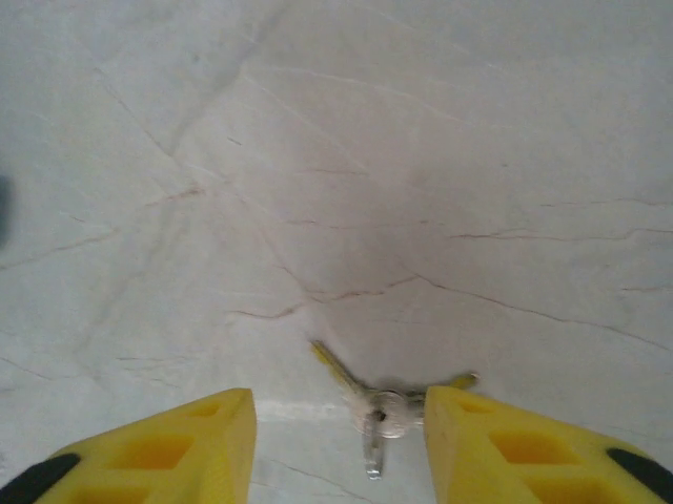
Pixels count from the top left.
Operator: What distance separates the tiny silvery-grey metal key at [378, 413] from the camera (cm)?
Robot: The camera is 14.2 cm from the tiny silvery-grey metal key at [378, 413].
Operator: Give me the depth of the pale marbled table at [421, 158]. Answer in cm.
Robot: That's 12.8 cm.
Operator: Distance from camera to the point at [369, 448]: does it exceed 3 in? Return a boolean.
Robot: true
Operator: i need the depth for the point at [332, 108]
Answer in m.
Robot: That's 0.132 m.
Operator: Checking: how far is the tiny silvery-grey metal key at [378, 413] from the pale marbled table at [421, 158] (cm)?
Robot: Straight line: 8.7 cm.
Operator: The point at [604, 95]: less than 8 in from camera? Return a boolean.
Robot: true
